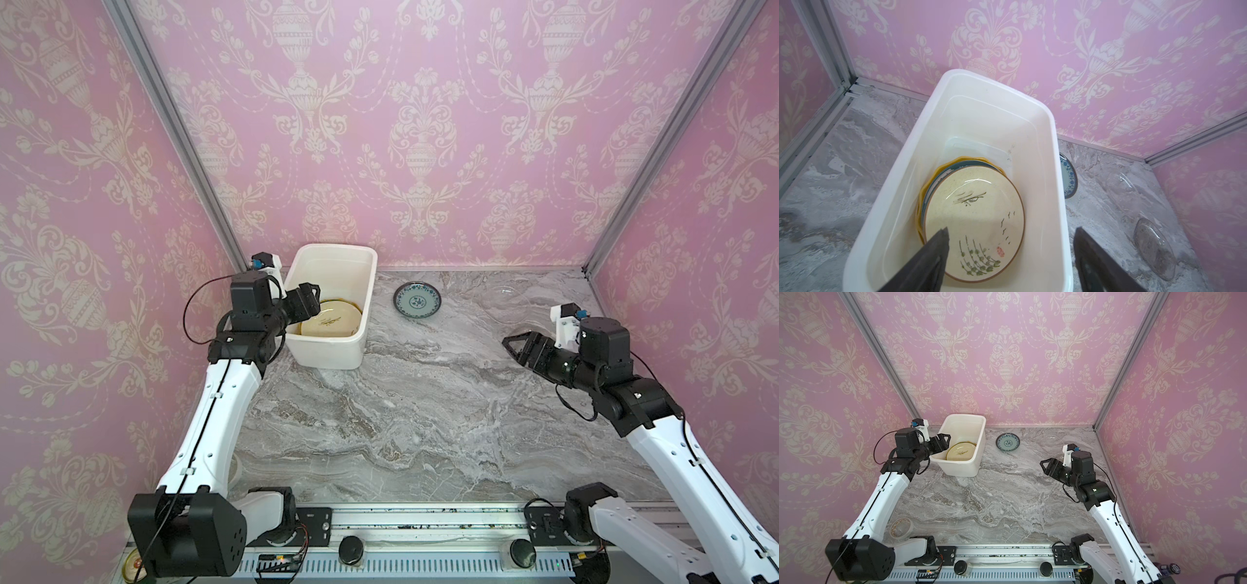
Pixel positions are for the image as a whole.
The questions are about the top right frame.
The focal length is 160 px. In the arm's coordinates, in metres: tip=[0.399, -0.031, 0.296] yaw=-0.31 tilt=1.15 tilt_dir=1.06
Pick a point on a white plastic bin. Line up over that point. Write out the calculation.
White plastic bin: pixel (1056, 177)
Spot straight below the gripper: (953, 259)
Gap right in the picture ≈ 0.125 m
Gap up in the picture ≈ 0.102 m
Picture right, in the arm's axes = (cos(yaw), sin(yaw)) = (cos(-0.31), sin(-0.31)) = (0.952, -0.305)
Picture up, in the arm's axes = (-sin(yaw), cos(yaw)) = (0.305, 0.952)
Move = gap right * picture right + gap up * picture up = 0.125 * (0.952, -0.305) + 0.102 * (0.305, 0.952) = (0.150, 0.059) m
New position = tip + move = (0.399, -0.031) + (0.150, 0.059) = (0.549, 0.028) m
Length of the move = sqrt(0.150^2 + 0.059^2) = 0.161 m
Already lined up (within 0.02 m)? 0.161 >= 0.02, so no
